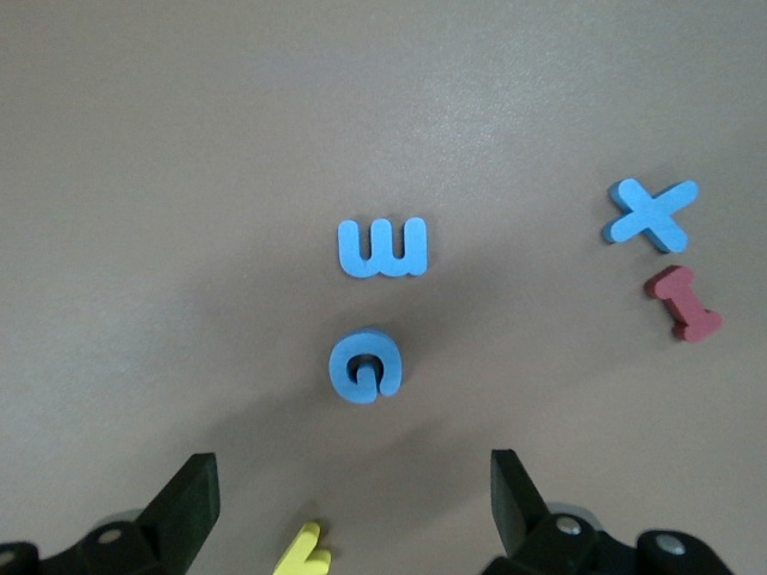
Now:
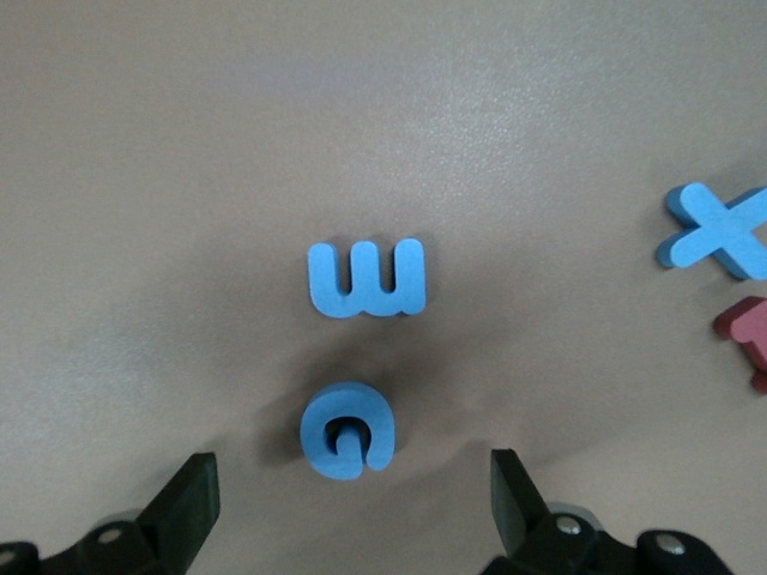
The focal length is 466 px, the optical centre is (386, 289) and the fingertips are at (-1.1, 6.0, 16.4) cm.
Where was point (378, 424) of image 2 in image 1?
[389, 360]
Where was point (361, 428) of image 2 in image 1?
[376, 363]
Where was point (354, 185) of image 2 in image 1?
[373, 175]
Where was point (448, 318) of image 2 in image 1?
[444, 279]
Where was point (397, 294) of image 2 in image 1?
[405, 259]
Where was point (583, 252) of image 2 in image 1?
[547, 230]
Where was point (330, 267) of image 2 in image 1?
[354, 239]
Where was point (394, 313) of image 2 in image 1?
[403, 274]
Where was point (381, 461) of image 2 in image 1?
[391, 389]
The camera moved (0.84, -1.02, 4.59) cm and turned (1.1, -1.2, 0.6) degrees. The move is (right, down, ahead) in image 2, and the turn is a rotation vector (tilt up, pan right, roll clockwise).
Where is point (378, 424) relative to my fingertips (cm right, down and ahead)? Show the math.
In image 1: (389, 360)
Lens distortion: small
Corrected for the turn = (389, 360) rotated by (-1.1, 1.2, -0.6) degrees = (400, 369)
Parallax in y = 369 − 424 = -55 px
Pixels from centre = 369 − 289 = 80 px
Depth = (focal length × move down − pixels from centre × move ahead) / parallax = (466 × (-1.02) − 80 × 4.59) / (-55) = (-475.32 − 367.2) / (-55) = -842.52 / (-55) = 15.3 cm
Right of the camera = (x − centre x) × depth / focal length = (378 − 386) × 15.3 / 466 = -0.3 cm
Down from the camera = (y − centre y) × depth / focal length = (424 − 289) × 15.3 / 466 = 4.4 cm
From the fingertips = (right, down, depth) − fingertips = (-0.3, 4.4, 15.3) − (-1.1, 6.0, 16.4) = (0.8, -1.6, -1.1) cm
Would the fingertips close on that exact spot? maybe
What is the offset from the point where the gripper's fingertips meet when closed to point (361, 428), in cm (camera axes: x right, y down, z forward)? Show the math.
In image 1: (376, 363)
Lens distortion: small
Corrected for the turn = (376, 363) rotated by (-1.1, 1.2, -0.6) degrees = (387, 372)
Parallax in y = 372 − 428 = -56 px
Pixels from centre = 372 − 289 = 83 px
Depth = (focal length × move down − pixels from centre × move ahead) / parallax = (466 × (-1.02) − 83 × 4.59) / (-56) = (-475.32 − 380.97) / (-56) = -856.29 / (-56) = 15.3 cm
Right of the camera = (x − centre x) × depth / focal length = (361 − 386) × 15.3 / 466 = -0.8 cm
Down from the camera = (y − centre y) × depth / focal length = (428 − 289) × 15.3 / 466 = 4.6 cm
From the fingertips = (right, down, depth) − fingertips = (-0.8, 4.6, 15.3) − (-1.1, 6.0, 16.4) = (0.3, -1.4, -1.1) cm
Would the fingertips close on that exact spot? maybe
